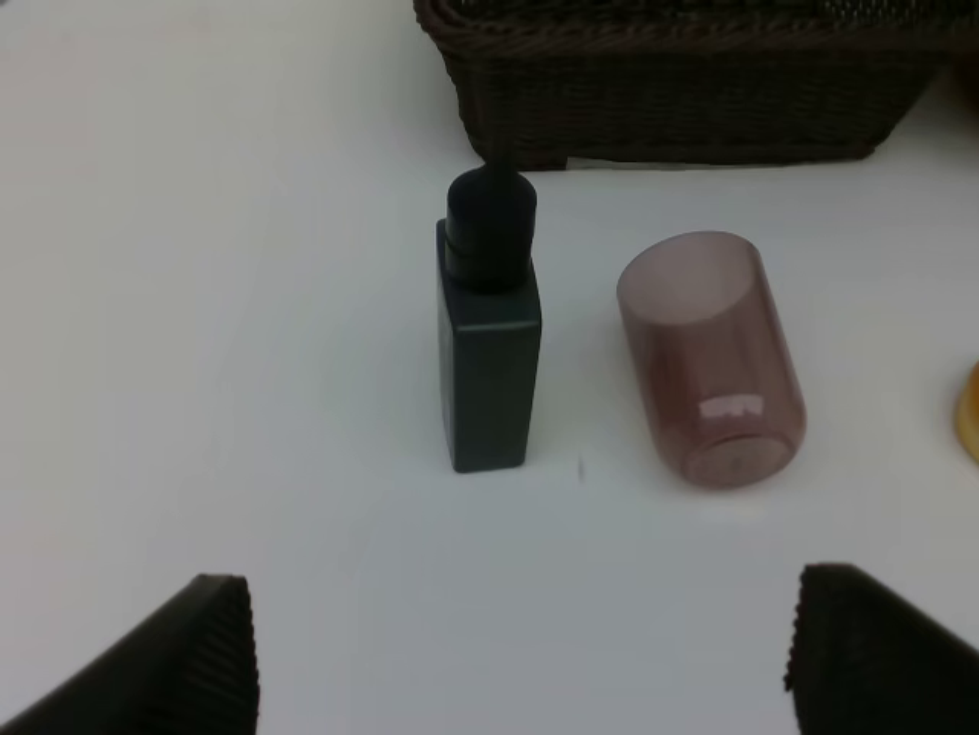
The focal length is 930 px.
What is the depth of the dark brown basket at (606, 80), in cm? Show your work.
Actual size ≈ 24.3 cm
Edge pixels: (456, 84), (926, 84)
Size in the image = 926 - 456 = 470 px
Depth = focal length · actual size / size in the image = 930 · 24.3 / 470 = 48.1 cm
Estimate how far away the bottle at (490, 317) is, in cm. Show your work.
Actual size ≈ 3.6 cm
Edge pixels: (440, 319), (541, 316)
Size in the image = √((541 - 440)² + (319 - 316)²) = 101 px
Depth = focal length · actual size / size in the image = 930 · 3.6 / 101 = 33.1 cm
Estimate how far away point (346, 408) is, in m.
0.437
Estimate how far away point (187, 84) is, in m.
0.579
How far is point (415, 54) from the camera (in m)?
0.602
